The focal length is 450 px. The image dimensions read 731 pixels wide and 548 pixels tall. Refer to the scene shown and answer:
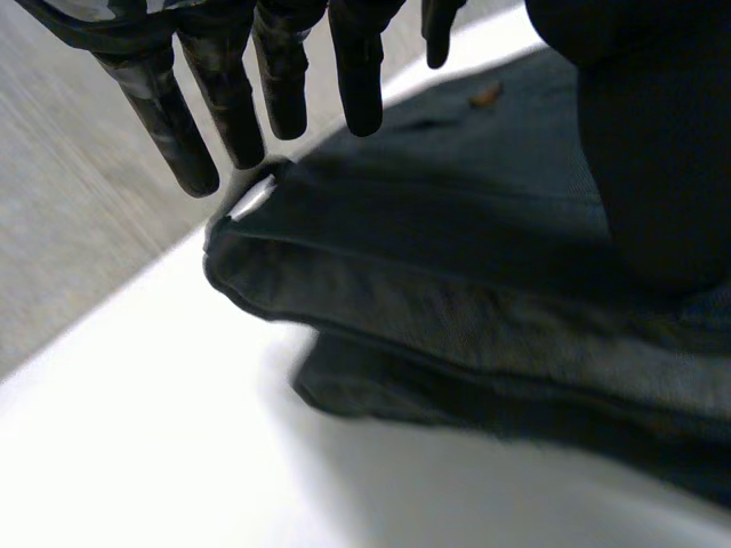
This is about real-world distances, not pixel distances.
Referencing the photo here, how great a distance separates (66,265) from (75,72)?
225 millimetres

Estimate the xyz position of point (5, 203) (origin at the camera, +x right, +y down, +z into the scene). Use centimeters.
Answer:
(-40.1, -8.2, 49.3)

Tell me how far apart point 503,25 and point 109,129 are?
0.565 m

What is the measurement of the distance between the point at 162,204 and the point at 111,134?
0.101 m

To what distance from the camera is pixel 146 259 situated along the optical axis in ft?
1.917

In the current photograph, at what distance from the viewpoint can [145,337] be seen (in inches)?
16.78

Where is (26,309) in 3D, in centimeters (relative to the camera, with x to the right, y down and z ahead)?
(-39.6, 3.8, 51.8)

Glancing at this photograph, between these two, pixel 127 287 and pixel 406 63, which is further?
pixel 406 63

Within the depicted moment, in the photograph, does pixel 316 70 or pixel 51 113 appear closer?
pixel 51 113

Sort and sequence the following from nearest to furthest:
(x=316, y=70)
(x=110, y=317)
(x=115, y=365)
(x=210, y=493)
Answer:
(x=210, y=493)
(x=115, y=365)
(x=110, y=317)
(x=316, y=70)

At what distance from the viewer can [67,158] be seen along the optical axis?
20.47 inches

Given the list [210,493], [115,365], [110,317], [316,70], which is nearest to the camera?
[210,493]

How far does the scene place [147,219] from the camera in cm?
57.9

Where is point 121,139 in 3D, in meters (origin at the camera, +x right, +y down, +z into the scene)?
(-0.302, -0.170, 0.548)

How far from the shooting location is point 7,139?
1.597 ft

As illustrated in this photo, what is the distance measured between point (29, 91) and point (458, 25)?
27.17 inches

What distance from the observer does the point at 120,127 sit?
54.6cm

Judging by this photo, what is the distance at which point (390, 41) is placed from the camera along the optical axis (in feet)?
2.460

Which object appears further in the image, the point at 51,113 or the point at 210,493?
the point at 51,113

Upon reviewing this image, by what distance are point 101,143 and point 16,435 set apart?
337mm

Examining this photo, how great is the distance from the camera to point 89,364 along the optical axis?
430 millimetres

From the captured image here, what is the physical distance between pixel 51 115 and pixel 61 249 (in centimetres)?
15.3

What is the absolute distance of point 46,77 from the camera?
1.632 feet
